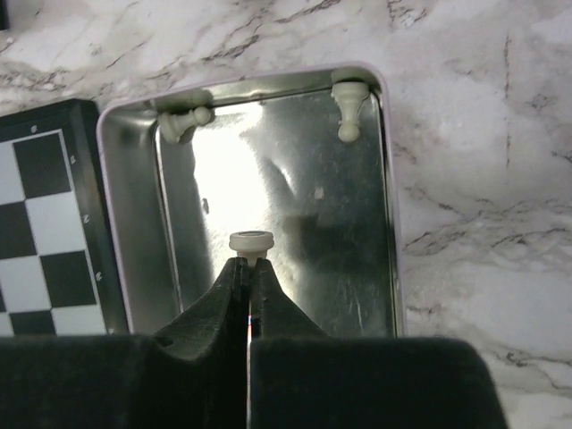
How far away from the viewer does the point at [59, 85] sit? Report lengths in centimeters.
Answer: approximately 20.9 cm
So which is further, the point at [508, 46] or the point at [97, 92]?
Answer: the point at [97, 92]
Please tell me the depth of the point at [404, 125] as seen from the camera. Report lengths in centimeters.
Answer: approximately 17.9 cm
What depth would a depth sensor at the camera report for the point at [445, 47]? Report lengths in centimeters.
Answer: approximately 17.2 cm
How far does the point at [482, 138] lie from the point of view of this shot? Report lengths in centimeters.
Answer: approximately 17.4 cm
Estimate the camera's range to the point at [305, 284]. Report lengths in centimeters.
Answer: approximately 19.7 cm
Give the 3D distance separating the point at [404, 125] and the point at [305, 284]. Report lengths in centimeters.
Answer: approximately 9.0 cm
